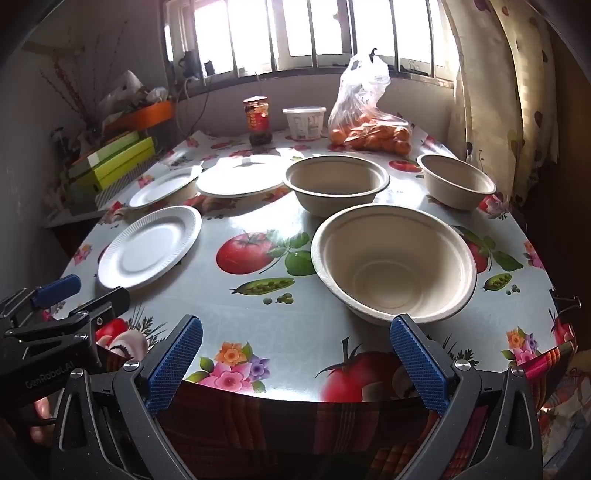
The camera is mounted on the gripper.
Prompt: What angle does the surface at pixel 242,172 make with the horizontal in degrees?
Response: 13°.

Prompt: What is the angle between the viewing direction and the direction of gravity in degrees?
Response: 51°.

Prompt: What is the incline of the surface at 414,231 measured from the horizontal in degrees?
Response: 56°.

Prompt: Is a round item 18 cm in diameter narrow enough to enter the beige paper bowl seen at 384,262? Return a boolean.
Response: False

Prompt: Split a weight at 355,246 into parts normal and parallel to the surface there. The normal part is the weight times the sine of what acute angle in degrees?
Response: 35°.

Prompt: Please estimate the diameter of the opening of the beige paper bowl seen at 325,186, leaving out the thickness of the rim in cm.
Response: 12 cm.

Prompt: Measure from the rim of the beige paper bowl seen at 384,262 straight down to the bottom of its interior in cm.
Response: 5 cm.

